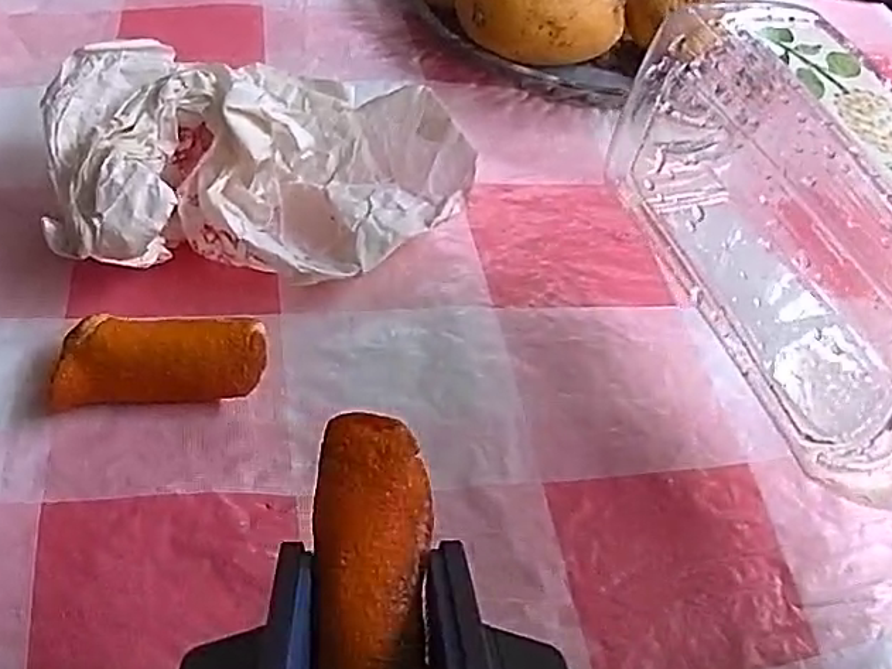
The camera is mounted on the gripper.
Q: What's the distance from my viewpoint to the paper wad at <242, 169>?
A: 22.6 centimeters
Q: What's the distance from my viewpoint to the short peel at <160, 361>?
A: 19.2 centimeters
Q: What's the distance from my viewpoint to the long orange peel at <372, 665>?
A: 10.5 centimeters
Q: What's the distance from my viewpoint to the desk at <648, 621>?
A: 17.3 centimeters
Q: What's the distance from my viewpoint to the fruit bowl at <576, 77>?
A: 30.2 centimeters
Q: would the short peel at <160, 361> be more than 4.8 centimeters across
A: no
